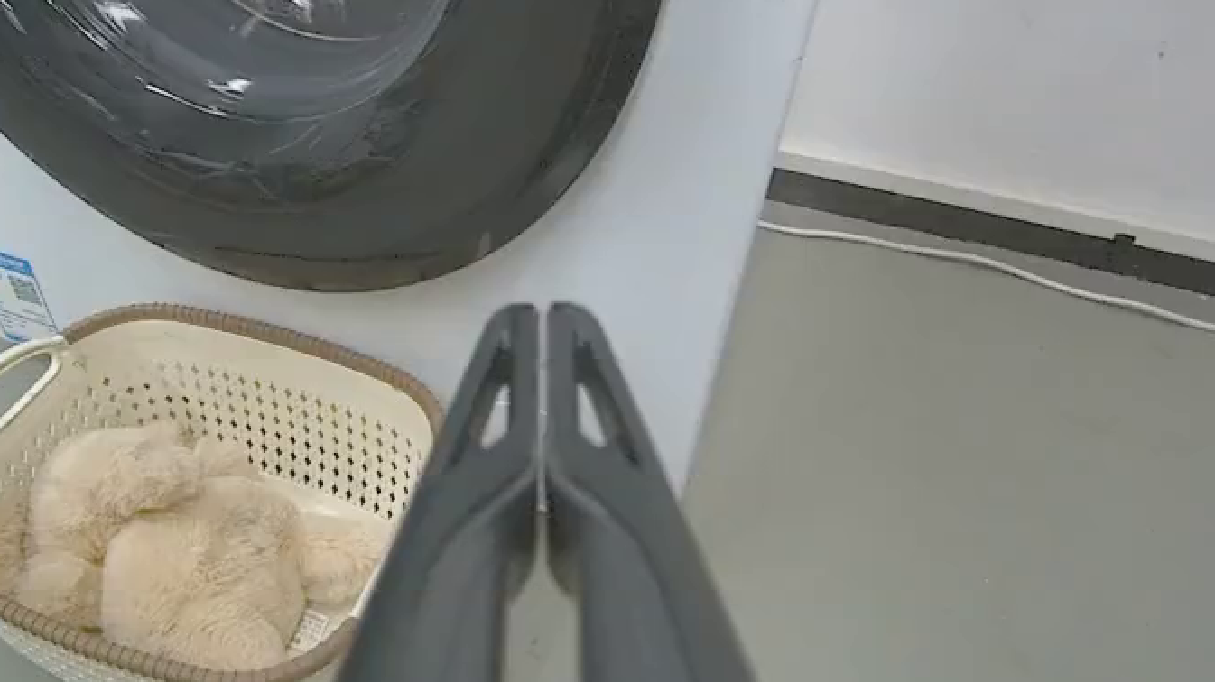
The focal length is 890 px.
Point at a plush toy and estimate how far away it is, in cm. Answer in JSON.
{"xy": [185, 560], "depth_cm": 53.7}
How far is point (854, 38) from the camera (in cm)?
93.3
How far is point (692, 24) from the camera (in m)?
0.405
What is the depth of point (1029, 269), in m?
0.983
